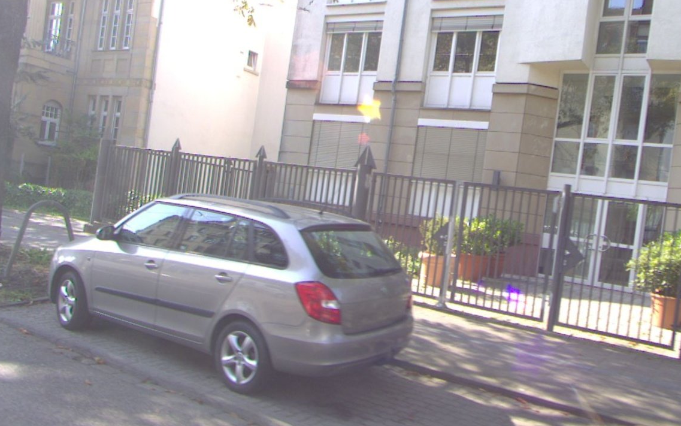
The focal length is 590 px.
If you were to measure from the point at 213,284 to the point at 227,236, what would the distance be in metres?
0.40

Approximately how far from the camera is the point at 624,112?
1533 cm

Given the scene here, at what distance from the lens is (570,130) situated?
49.1 ft

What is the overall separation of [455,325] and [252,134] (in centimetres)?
2190

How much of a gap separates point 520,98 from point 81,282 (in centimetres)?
1151

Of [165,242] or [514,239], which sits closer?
[165,242]

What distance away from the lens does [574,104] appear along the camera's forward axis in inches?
616

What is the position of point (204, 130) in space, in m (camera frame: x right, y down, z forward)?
(-5.72, -3.39, 26.32)

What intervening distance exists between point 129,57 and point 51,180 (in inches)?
209

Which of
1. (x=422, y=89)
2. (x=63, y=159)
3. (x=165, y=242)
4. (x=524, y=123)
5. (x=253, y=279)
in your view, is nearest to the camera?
(x=253, y=279)

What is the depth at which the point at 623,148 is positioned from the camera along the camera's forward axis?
1588 centimetres

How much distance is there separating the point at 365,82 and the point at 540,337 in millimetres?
11628

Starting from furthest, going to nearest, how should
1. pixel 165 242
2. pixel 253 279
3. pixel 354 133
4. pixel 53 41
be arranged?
pixel 53 41 > pixel 354 133 > pixel 165 242 > pixel 253 279

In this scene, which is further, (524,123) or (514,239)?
(524,123)

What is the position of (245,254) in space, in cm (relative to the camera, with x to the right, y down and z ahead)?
(-79, 34, 516)

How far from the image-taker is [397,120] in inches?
661

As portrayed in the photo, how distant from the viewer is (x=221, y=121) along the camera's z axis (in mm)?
27048

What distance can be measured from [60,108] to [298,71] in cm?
1244

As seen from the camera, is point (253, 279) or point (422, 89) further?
point (422, 89)

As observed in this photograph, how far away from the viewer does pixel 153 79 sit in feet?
78.9

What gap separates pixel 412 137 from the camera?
16.5 meters

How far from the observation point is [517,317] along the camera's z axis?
866 centimetres

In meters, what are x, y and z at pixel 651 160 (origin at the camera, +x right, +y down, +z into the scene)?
(8.79, -1.43, 15.76)
